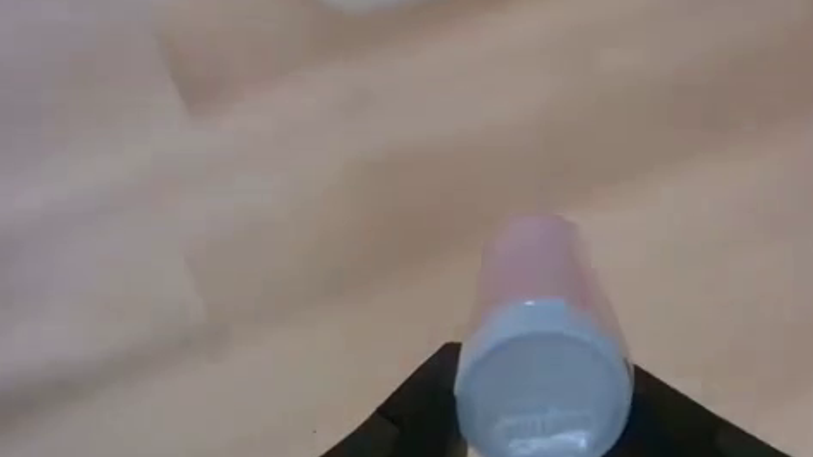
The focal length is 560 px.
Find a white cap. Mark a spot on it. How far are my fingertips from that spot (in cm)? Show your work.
Where the fingertips would meet: pixel (538, 377), depth ≈ 11.0 cm
White cap: pixel (544, 387), depth ≈ 8.1 cm
Ahead = object depth - fingertip depth = 8.1 - 11.0 = -2.9 cm
Right of the fingertips ≈ -0.2 cm
Down from the fingertips ≈ -0.3 cm
Distance = sqrt(ahead^2 + right^2 + down^2) = sqrt((-2.9)^2 + (-0.2)^2 + (-0.3)^2) = 2.9 cm
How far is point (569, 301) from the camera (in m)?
0.085
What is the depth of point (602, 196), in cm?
26.2
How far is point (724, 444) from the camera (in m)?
0.067
